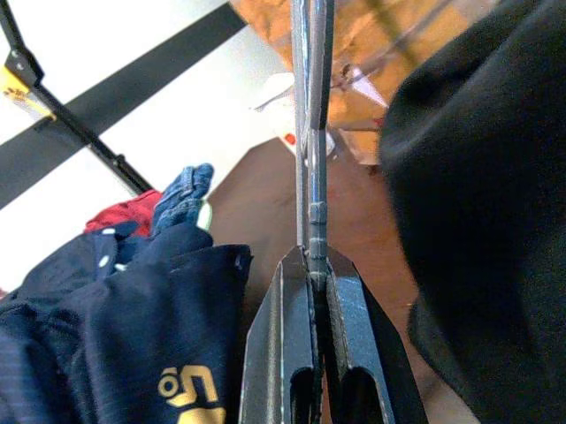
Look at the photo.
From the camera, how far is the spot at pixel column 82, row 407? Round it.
19 cm

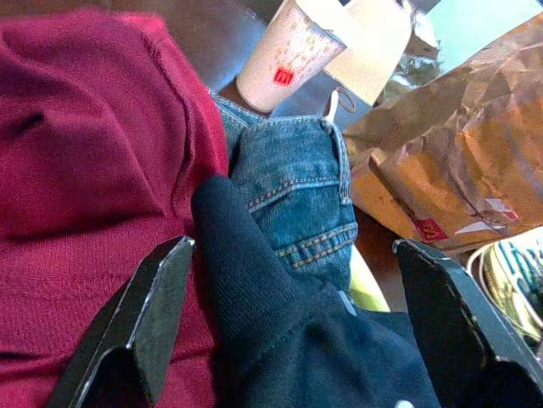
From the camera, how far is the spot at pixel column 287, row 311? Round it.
12 cm

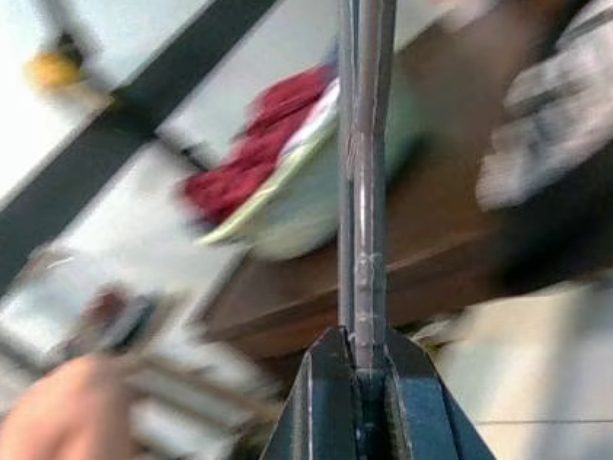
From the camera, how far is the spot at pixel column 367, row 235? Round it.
9 cm

